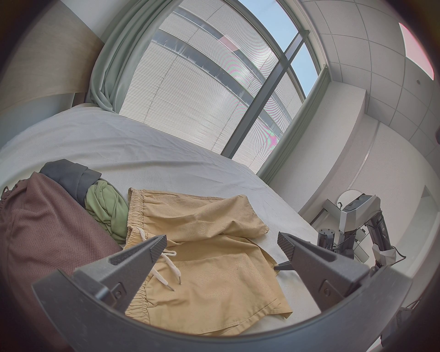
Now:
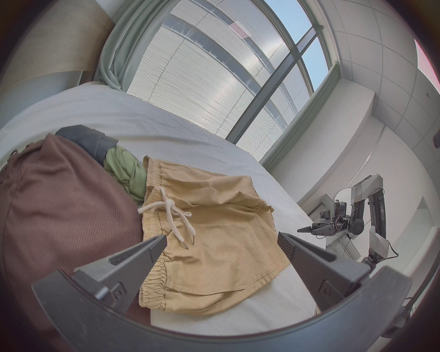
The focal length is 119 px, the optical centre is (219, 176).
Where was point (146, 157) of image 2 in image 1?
[130, 190]
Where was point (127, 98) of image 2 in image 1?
[118, 120]
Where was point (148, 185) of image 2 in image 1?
[128, 225]
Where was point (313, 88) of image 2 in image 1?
[304, 94]
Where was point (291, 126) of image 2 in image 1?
[287, 134]
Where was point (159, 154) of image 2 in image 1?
[147, 182]
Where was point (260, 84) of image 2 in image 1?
[253, 95]
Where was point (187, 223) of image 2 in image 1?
[171, 264]
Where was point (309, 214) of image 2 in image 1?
[312, 222]
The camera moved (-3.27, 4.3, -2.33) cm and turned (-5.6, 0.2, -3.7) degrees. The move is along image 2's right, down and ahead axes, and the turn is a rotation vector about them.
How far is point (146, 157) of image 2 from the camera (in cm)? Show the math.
Match in image 1: (130, 190)
Lens distortion: too large to triangulate
Estimated depth ≈ 27.2 cm
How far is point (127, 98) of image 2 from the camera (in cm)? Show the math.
Match in image 1: (118, 120)
Lens distortion: too large to triangulate
Estimated depth ≈ 55.7 cm
